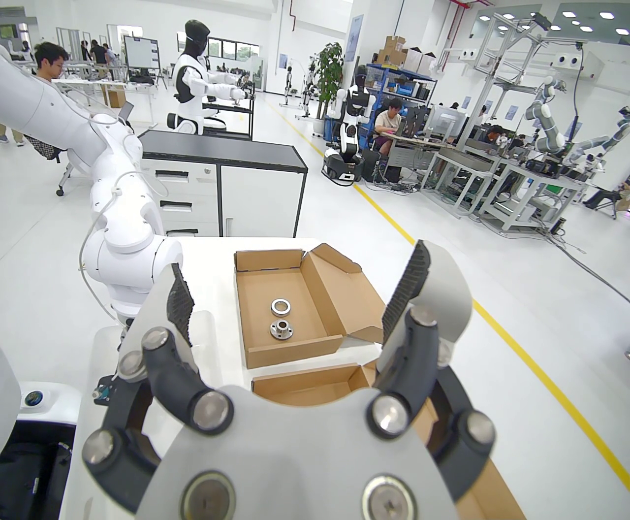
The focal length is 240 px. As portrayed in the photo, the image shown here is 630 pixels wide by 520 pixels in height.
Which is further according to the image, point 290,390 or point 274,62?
point 274,62

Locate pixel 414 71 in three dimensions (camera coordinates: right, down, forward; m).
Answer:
(1.799, -2.879, 3.609)

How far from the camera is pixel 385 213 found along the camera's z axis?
2974 millimetres

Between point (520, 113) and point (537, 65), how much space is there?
770mm

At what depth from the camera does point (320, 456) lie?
2.03 inches

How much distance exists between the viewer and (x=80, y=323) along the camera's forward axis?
1.306 meters

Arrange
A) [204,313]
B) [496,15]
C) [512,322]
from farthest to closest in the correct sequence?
1. [496,15]
2. [512,322]
3. [204,313]

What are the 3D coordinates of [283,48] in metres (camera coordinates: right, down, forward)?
(-0.446, -4.961, 5.582)

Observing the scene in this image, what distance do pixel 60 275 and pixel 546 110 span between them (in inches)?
190.48

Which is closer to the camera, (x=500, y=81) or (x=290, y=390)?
(x=290, y=390)

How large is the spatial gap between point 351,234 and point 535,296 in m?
1.894

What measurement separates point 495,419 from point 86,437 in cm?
169.7

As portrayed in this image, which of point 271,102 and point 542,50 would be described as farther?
point 271,102

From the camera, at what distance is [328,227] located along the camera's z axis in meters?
2.433

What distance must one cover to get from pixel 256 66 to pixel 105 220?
7064 mm

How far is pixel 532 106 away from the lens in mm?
2548

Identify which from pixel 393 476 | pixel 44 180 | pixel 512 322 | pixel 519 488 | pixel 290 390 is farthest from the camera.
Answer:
pixel 44 180

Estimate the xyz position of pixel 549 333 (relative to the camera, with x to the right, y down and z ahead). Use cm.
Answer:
(200.3, 65.8, 175.2)

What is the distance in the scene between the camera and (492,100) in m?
3.917

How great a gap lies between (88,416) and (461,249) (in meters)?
3.106

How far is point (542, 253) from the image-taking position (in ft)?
9.634

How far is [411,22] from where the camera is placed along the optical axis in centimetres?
366.1

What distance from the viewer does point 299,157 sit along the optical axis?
1.135m
